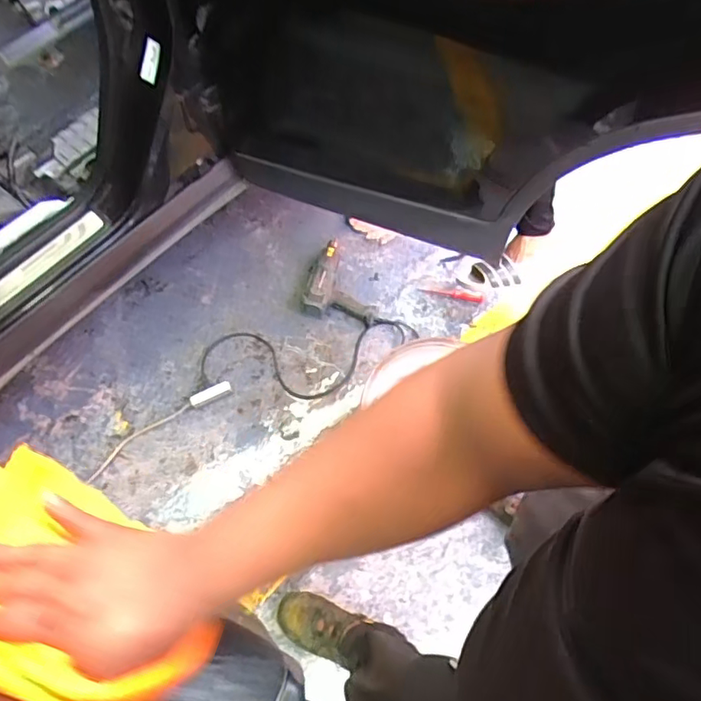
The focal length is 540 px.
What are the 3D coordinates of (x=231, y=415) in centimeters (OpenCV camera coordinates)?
(-30.6, 16.7, 139.9)

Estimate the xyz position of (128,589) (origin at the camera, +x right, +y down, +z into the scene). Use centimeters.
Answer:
(-14.9, 16.1, 36.6)

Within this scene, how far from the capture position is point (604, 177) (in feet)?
3.961

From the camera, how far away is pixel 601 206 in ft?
4.251

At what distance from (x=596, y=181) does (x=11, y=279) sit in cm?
125.1

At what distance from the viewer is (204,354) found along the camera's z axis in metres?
1.449

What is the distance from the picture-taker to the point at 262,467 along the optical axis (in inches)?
53.85

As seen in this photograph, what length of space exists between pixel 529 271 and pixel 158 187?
0.897 meters

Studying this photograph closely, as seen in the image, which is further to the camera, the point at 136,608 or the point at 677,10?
the point at 677,10

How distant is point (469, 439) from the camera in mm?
320

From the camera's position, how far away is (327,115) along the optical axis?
141.2 centimetres

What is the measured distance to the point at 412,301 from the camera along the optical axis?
1.535 metres

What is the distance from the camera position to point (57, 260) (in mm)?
1083

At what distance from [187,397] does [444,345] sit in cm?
69.2

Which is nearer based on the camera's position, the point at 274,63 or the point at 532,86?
the point at 532,86

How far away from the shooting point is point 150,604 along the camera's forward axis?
0.359m

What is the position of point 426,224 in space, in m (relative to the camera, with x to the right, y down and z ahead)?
(0.158, -0.262, 1.130)

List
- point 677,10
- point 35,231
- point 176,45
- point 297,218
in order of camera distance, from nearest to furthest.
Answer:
point 677,10
point 176,45
point 35,231
point 297,218

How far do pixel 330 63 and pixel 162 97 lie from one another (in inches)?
17.12

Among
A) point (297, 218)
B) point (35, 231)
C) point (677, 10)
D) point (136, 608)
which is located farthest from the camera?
point (297, 218)

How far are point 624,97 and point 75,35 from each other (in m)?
1.348

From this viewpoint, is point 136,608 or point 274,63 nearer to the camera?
point 136,608

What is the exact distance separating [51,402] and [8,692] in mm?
1189
